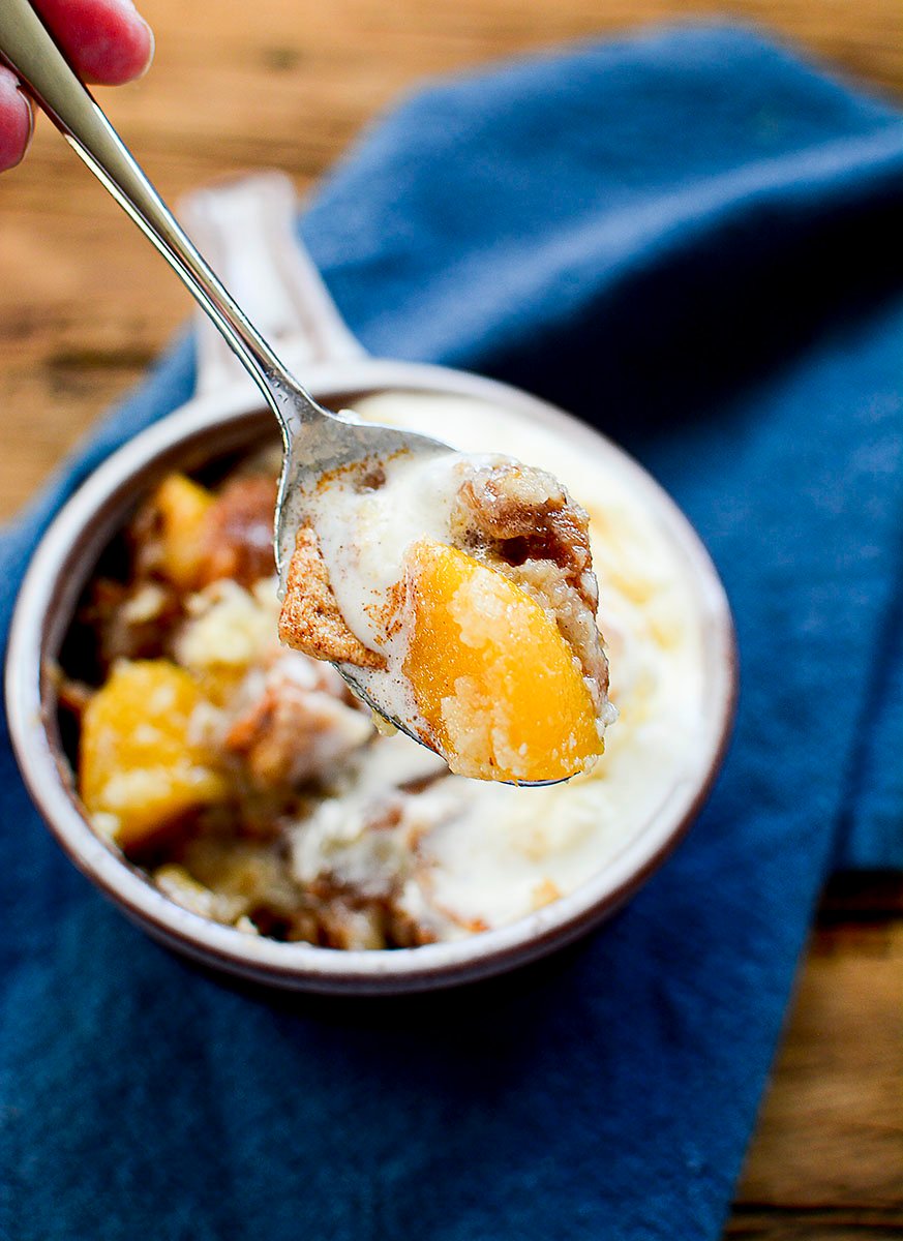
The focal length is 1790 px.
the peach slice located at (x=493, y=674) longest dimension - 38 millimeters
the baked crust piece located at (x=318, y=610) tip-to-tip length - 19 millimeters
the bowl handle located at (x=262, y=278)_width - 25 millimeters
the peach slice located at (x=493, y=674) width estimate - 22 millimeters
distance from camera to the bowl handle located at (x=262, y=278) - 362 millimeters
